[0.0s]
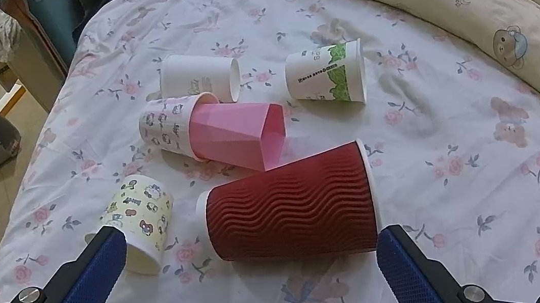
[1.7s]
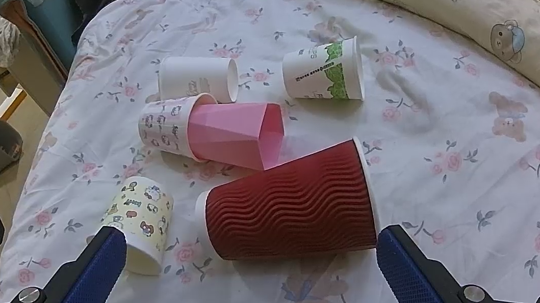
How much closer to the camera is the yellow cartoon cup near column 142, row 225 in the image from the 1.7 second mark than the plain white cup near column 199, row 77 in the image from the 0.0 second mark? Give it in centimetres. 10.7
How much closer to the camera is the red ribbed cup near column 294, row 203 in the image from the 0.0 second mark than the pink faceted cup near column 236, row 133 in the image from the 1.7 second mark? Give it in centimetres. 7.4
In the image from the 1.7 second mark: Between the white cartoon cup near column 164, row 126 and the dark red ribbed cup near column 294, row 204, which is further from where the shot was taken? white cartoon cup
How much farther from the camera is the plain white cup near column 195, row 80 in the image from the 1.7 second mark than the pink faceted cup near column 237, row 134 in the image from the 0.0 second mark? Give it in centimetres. 7.3
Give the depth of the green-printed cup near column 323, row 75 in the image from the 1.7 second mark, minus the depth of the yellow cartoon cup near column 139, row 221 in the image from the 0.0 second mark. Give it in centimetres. 7.5
